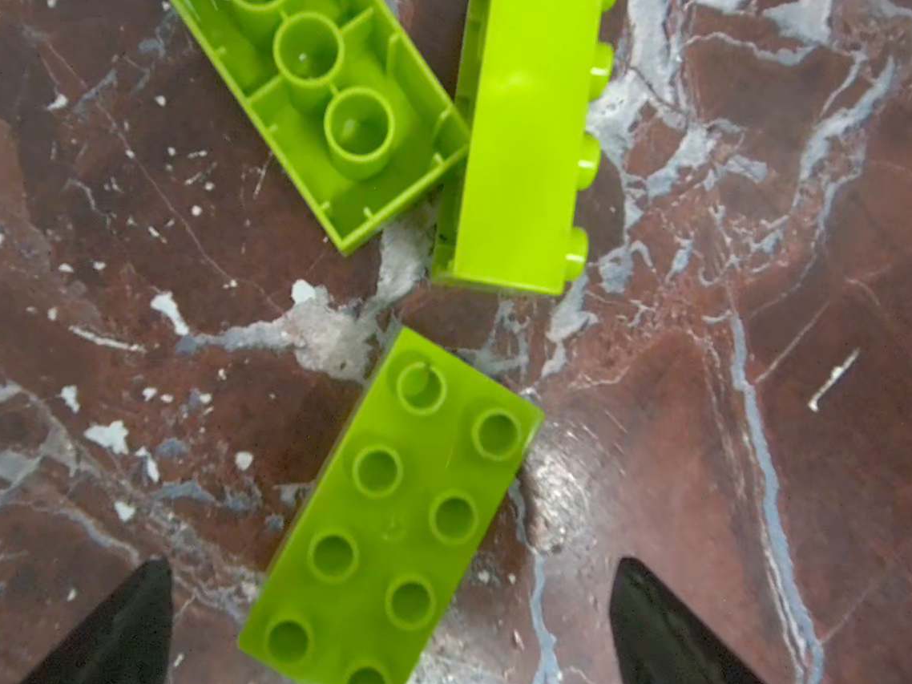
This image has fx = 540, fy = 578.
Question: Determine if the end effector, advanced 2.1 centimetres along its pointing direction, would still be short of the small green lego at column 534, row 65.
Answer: yes

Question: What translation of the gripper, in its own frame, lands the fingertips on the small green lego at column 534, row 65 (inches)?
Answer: right by 1.0 inches, up by 3.1 inches, forward by 1.4 inches

